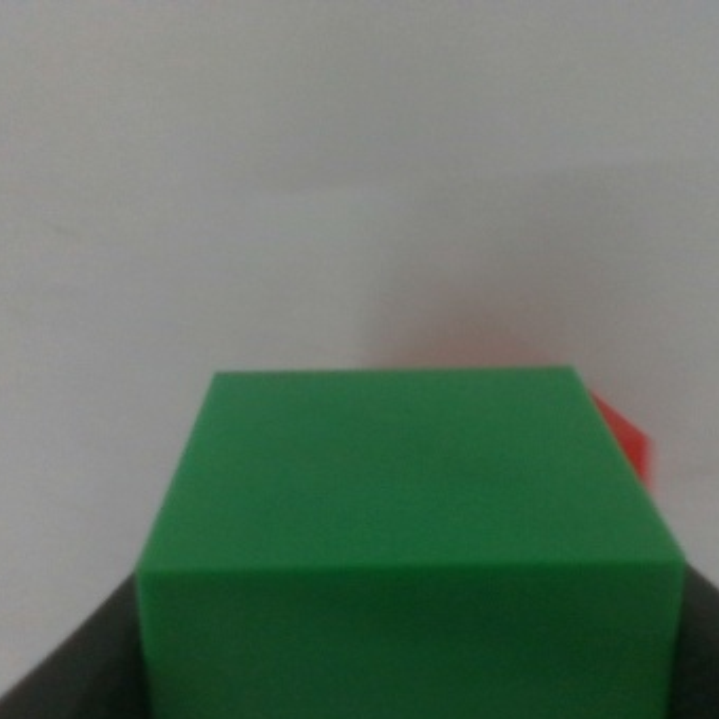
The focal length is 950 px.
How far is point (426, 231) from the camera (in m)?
0.21
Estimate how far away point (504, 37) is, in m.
0.20
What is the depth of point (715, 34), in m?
0.20
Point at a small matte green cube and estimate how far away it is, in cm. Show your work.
Position in the image: (411, 569)
Edge pixels: (140, 564), (684, 564)
Span in the image = 684 - 140 = 544 px
True span ~ 5.8 cm
Distance = focal length * true span / span in the image = 950 * 5.8 / 544 = 10.1 cm
